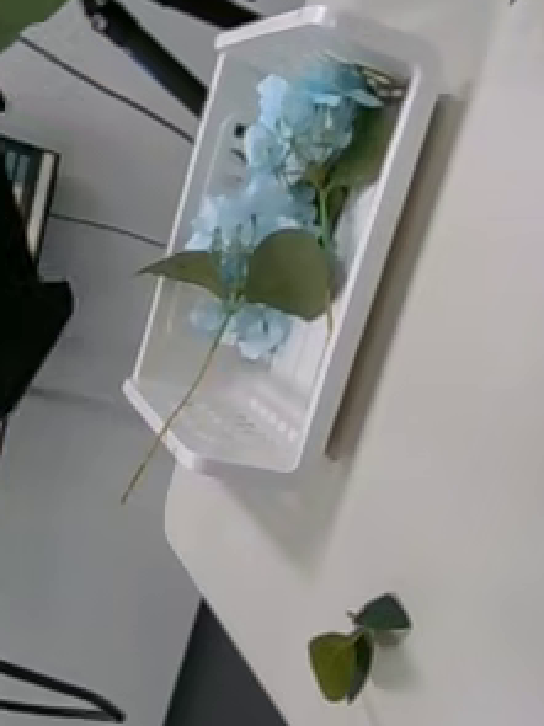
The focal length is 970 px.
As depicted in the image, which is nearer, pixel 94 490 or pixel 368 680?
pixel 368 680

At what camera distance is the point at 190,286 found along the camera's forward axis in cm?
98.1

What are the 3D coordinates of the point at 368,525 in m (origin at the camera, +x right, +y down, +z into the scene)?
(0.072, 0.124, 0.737)

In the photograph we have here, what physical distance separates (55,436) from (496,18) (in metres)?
1.974

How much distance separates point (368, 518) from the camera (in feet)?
2.428

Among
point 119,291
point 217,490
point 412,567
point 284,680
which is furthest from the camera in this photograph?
point 119,291

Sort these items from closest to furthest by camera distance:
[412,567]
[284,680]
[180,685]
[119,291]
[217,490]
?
[412,567]
[284,680]
[217,490]
[119,291]
[180,685]

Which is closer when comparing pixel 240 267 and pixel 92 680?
pixel 240 267

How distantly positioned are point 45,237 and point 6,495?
2.240ft

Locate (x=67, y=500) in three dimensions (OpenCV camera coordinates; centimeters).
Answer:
(-55.3, 37.4, 257.4)

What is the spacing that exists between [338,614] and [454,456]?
172 millimetres

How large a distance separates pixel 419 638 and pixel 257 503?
0.304m

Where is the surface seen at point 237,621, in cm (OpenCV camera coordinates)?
(-3.3, 24.7, 91.1)

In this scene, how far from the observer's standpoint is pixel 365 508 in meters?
0.747

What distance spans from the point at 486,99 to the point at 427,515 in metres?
0.303

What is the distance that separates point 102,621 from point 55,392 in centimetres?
70.5

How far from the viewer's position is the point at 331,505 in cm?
79.5

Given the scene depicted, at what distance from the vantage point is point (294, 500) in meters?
0.857

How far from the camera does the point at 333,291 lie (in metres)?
0.847

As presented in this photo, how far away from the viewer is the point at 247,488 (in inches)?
37.42

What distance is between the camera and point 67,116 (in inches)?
93.46

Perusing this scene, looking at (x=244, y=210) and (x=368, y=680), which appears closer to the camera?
(x=368, y=680)

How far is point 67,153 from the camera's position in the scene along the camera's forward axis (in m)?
2.388
